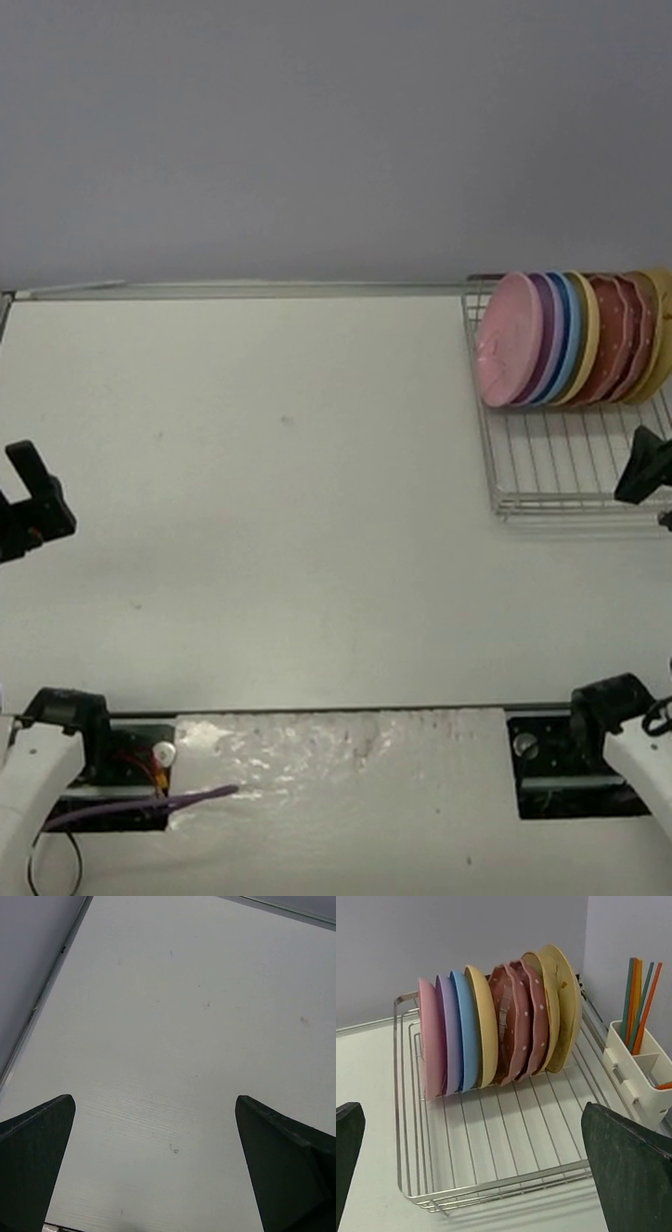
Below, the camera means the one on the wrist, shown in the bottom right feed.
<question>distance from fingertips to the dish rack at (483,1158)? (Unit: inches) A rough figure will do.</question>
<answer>16</answer>
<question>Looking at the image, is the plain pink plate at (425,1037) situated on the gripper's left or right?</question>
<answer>left</answer>
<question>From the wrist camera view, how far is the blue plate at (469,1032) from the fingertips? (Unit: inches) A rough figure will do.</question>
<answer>14</answer>
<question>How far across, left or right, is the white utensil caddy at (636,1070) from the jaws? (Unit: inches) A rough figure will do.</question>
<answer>8 right</answer>
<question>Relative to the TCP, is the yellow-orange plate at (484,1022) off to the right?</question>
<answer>yep</answer>
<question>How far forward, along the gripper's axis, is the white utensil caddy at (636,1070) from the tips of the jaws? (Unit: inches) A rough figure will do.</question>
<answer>8</answer>
